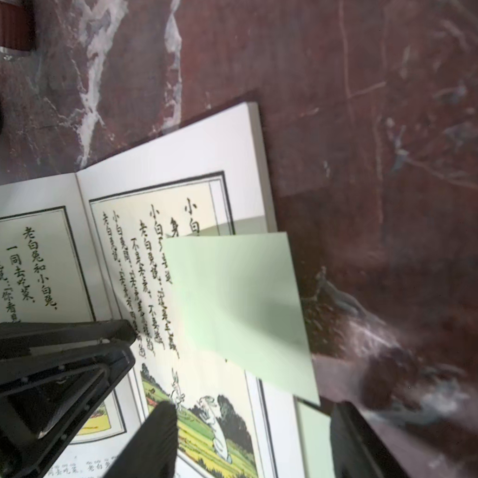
If the gripper drifted off the green sticky note at column 233, row 276 and ended up over the book at column 56, row 241, which way did it drift, right or left? Left
Is 'go right' good advice for getting the gripper to the book at column 56, row 241, judging by the camera view? No
If this scene were split into depth-ordered layers for compositing, would the layer for the book at column 56, row 241 sit below the layer for the green sticky note at column 233, row 276? Yes
Making a collage where they overlap and the real depth order is kept, which of the book at column 56, row 241 or the green sticky note at column 233, row 276 goes behind? The book
